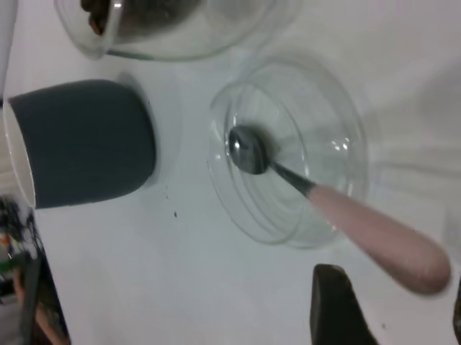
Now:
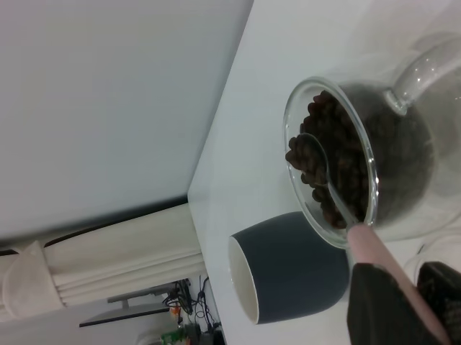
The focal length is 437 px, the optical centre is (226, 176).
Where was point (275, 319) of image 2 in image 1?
[60, 203]
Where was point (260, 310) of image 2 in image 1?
[37, 192]
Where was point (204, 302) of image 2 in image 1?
[32, 227]
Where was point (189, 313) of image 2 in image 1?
[19, 240]
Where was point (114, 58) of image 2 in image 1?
out of view
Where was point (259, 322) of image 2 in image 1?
[40, 205]
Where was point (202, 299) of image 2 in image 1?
[30, 223]
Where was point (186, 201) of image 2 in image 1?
[0, 105]
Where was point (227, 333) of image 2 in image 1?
[48, 251]
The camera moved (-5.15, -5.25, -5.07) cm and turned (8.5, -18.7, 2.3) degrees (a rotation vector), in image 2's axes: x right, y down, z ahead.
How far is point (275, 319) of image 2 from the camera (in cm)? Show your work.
Same point in image 1: (60, 203)
Lens distortion: small
Corrected for the turn = (60, 203) rotated by (-8.5, 18.7, -2.3) degrees = (211, 269)
Disparity in x = 211 − 275 = -64 px
Pixels from centre = 211 − 226 = -15 px
Depth = (focal length × move right − pixels from centre × move ahead) ÷ disparity = (437 × (-5.15) − (-15) × (-5.07)) ÷ (-64) = (-2250.55 − 76.05) ÷ (-64) = -2326.6 ÷ (-64) = 36.4 cm
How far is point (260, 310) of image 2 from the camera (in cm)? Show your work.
Same point in image 1: (37, 192)
Lens distortion: small
Corrected for the turn = (37, 192) rotated by (-8.5, 18.7, -2.3) degrees = (191, 259)
Disparity in x = 191 − 260 = -69 px
Pixels from centre = 191 − 226 = -35 px
Depth = (focal length × move right − pixels from centre × move ahead) ÷ disparity = (437 × (-5.15) − (-35) × (-5.07)) ÷ (-69) = (-2250.55 − 177.45) ÷ (-69) = -2428 ÷ (-69) = 35.2 cm
